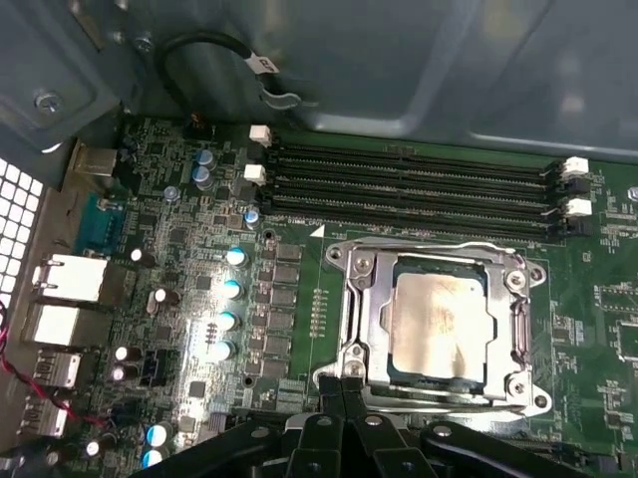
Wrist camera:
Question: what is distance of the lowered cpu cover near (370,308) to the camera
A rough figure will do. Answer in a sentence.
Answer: The lowered cpu cover near (370,308) has a depth from the camera of 17 cm.

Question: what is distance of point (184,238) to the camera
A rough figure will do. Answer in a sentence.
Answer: Point (184,238) has a depth from the camera of 19 cm.

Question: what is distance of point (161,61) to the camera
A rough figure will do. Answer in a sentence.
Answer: Point (161,61) has a depth from the camera of 15 cm.

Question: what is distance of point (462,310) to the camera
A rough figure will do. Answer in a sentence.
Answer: Point (462,310) has a depth from the camera of 17 cm.

